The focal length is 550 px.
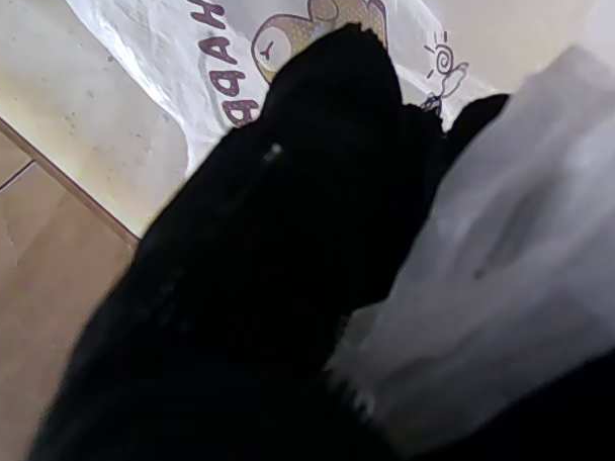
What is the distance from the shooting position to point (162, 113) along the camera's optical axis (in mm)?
573

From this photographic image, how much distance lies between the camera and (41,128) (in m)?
0.566

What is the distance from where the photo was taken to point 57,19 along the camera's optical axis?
0.604 meters

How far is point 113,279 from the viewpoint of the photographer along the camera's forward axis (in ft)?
1.713

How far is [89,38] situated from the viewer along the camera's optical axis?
59.8 centimetres

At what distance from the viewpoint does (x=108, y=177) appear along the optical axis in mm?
552

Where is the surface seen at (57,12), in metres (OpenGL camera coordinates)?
(-0.258, 0.229, -0.607)

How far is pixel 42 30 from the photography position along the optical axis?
1.971 feet

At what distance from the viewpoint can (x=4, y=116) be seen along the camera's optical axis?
1.868 ft

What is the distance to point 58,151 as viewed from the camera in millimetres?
559
